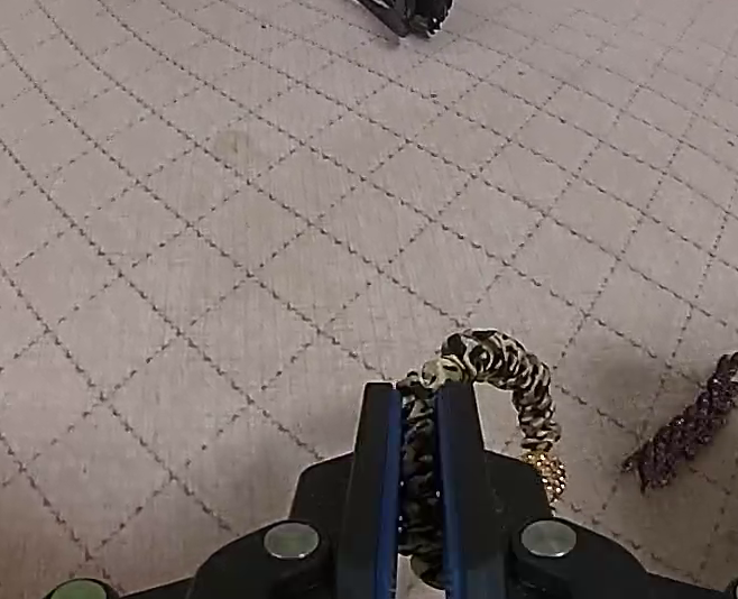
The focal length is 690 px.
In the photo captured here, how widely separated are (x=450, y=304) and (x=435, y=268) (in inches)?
0.71

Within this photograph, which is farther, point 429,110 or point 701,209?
point 429,110

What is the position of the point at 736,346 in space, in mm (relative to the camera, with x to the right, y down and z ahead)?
(136, 20, 231)

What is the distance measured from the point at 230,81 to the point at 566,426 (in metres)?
0.23

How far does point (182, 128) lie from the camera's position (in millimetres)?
298

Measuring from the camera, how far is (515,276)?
249mm

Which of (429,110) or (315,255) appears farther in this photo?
(429,110)

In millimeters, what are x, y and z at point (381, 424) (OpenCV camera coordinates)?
(2, 20, 110)

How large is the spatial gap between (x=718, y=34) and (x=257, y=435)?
41.4 cm

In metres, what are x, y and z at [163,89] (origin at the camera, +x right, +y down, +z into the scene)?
(-0.103, -0.102, 0.320)

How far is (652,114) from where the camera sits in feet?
1.08

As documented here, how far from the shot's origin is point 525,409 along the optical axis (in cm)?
14.9

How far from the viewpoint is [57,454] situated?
188 millimetres

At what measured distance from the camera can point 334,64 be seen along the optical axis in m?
0.34

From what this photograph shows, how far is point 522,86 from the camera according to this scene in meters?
0.34

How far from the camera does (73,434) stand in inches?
7.58

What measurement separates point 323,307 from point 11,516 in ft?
0.40

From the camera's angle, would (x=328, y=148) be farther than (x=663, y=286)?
Yes

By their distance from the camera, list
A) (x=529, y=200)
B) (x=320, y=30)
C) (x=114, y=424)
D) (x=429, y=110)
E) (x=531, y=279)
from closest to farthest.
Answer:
(x=114, y=424) < (x=531, y=279) < (x=529, y=200) < (x=429, y=110) < (x=320, y=30)

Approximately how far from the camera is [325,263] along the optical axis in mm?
249

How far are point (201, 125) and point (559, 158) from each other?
164mm

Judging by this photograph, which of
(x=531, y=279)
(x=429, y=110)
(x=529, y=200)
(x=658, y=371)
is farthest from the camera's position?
(x=429, y=110)

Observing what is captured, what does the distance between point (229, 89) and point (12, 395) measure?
0.19 metres
